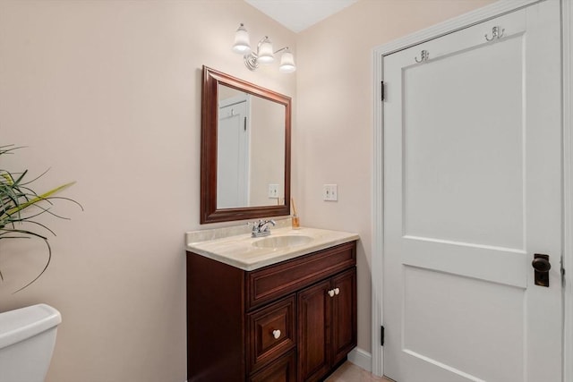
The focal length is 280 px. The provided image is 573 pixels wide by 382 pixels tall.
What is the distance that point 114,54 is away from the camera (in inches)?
51.9

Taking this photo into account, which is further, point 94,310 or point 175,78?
point 175,78

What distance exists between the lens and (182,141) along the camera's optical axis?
1.57 metres

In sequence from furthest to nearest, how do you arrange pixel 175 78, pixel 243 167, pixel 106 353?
pixel 243 167, pixel 175 78, pixel 106 353

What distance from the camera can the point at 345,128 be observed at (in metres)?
1.96

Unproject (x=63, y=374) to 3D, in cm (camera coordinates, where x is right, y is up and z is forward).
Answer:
(-95, -78, 117)

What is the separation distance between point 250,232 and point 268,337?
73cm

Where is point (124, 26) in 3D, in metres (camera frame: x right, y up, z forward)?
(-0.80, 0.81, 1.35)

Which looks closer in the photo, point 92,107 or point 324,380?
point 92,107

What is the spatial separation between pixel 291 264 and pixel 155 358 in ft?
2.89

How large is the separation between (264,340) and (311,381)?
0.49 metres

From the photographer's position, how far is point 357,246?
190cm

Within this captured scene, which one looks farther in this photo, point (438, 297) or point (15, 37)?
point (438, 297)

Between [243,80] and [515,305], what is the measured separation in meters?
1.97

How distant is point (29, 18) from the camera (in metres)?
1.10

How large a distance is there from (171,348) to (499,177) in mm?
1928

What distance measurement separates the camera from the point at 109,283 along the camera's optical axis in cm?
131

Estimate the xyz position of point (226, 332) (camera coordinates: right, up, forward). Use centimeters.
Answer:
(-28, -67, 130)

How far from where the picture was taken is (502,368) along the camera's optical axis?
4.44ft

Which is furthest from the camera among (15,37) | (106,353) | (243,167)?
(243,167)

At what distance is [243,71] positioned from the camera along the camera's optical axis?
1863mm

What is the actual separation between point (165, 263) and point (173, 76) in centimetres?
103

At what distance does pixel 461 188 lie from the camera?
1467 mm
